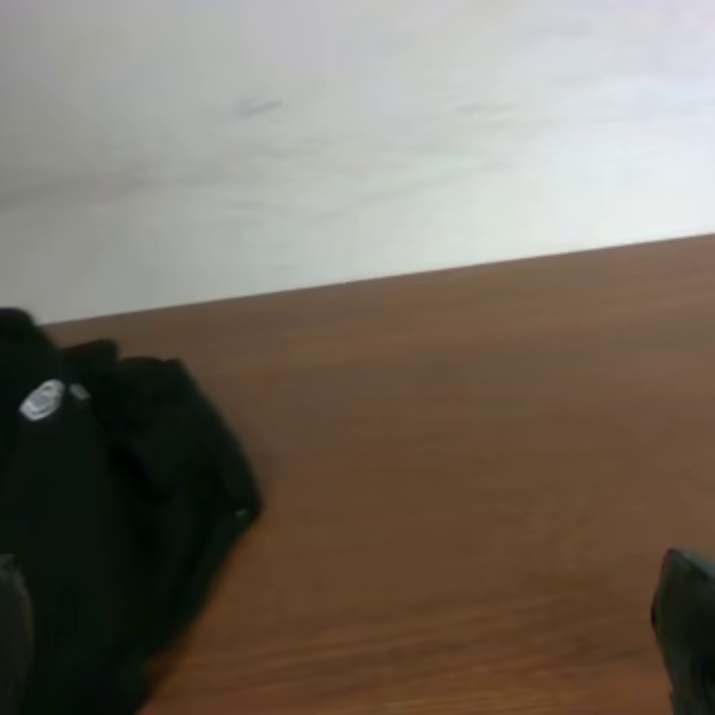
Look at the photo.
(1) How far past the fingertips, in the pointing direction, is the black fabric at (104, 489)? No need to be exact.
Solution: 19 cm.
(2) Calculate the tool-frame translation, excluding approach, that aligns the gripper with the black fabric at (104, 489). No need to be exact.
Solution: Left: 12 cm and down: 13 cm.
